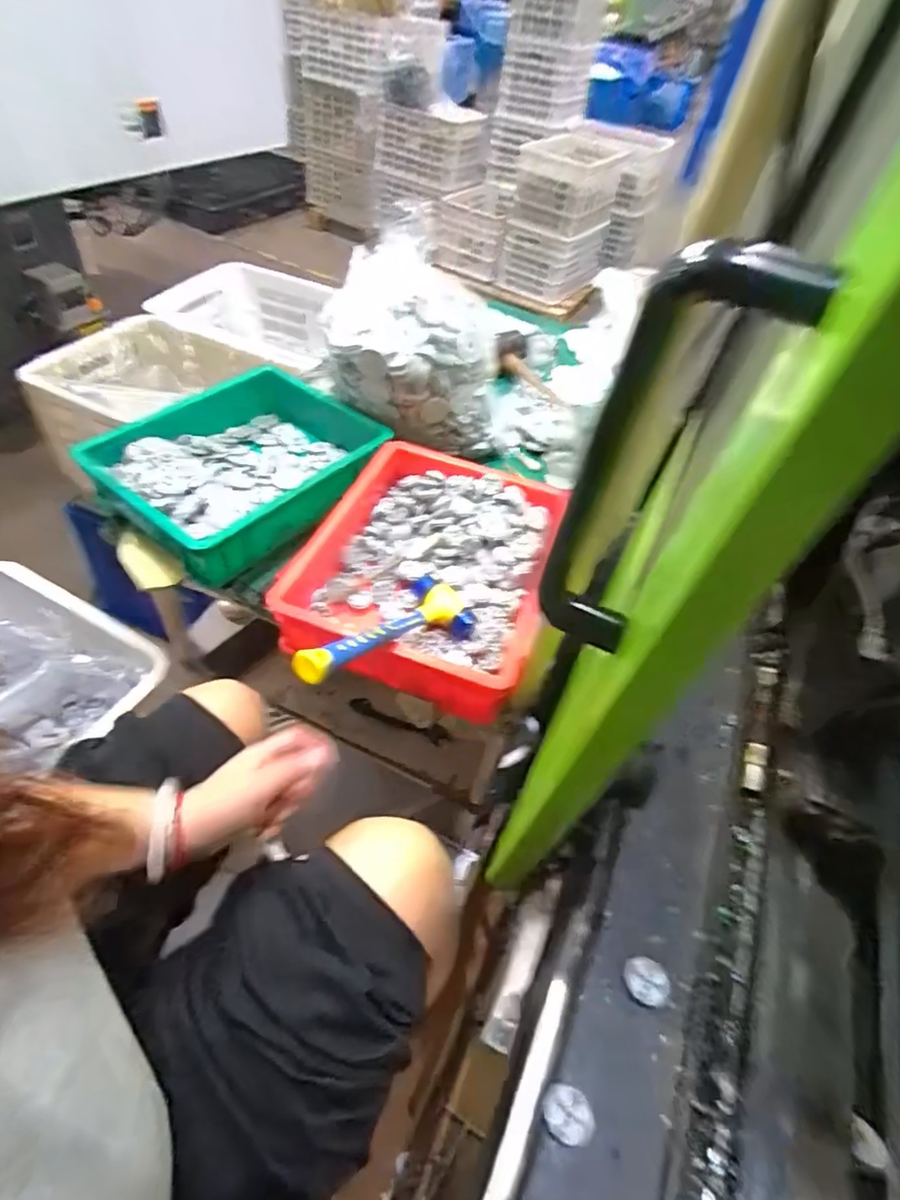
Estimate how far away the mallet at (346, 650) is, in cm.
57.9
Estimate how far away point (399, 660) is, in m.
0.684
